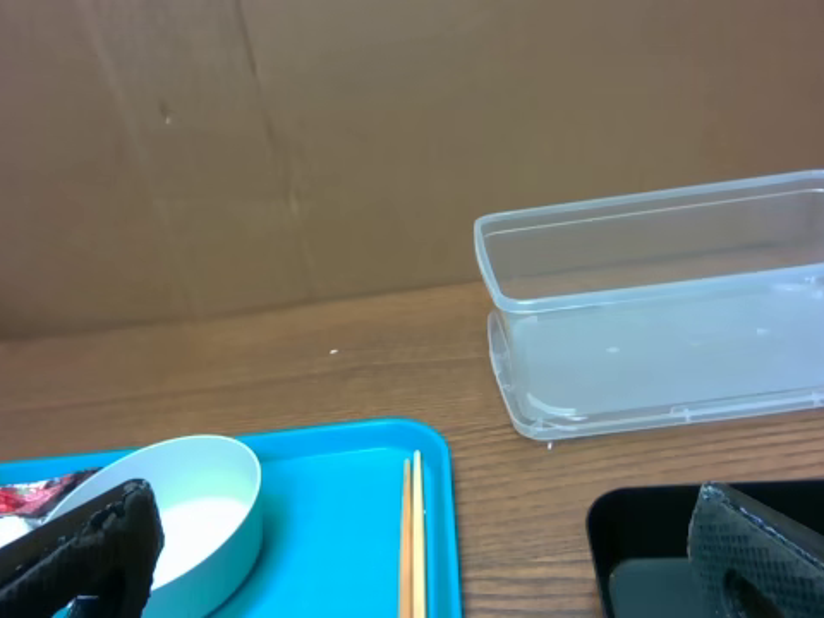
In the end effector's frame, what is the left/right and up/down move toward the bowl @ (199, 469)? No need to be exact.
left: 0.14 m, down: 0.17 m

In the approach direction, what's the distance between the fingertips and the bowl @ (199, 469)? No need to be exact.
0.21 m

